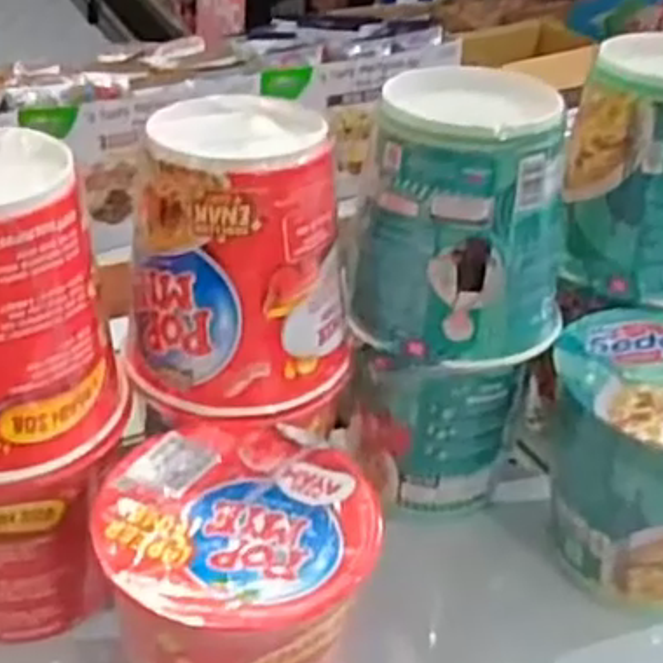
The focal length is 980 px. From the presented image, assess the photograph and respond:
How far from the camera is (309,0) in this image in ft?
8.20

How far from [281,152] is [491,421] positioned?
19.0 centimetres

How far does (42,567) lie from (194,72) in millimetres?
410

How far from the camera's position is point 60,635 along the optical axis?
443 millimetres

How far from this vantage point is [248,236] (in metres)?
0.38

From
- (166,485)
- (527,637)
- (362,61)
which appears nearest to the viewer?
(166,485)

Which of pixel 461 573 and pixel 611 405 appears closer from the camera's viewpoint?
pixel 611 405

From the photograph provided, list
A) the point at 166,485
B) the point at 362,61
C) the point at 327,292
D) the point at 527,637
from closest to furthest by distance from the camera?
1. the point at 166,485
2. the point at 327,292
3. the point at 527,637
4. the point at 362,61

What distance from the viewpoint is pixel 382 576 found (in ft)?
1.57

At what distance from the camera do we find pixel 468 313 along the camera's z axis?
0.44 m

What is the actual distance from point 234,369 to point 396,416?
108 mm

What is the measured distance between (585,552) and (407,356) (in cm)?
12.6

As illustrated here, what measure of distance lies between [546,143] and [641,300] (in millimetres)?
119

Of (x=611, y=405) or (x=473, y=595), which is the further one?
(x=473, y=595)

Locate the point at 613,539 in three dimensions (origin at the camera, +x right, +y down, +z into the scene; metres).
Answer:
(0.125, 0.092, 0.462)

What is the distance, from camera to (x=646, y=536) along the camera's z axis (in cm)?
45.3

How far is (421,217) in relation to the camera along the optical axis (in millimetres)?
427

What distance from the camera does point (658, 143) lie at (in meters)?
0.47

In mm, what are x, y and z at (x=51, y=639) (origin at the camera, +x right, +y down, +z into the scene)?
(-126, 138, 442)

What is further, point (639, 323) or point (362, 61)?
point (362, 61)

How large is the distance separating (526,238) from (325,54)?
0.35m

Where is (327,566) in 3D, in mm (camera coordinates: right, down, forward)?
(-2, 81, 351)

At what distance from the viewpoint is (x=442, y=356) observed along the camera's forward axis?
1.472ft
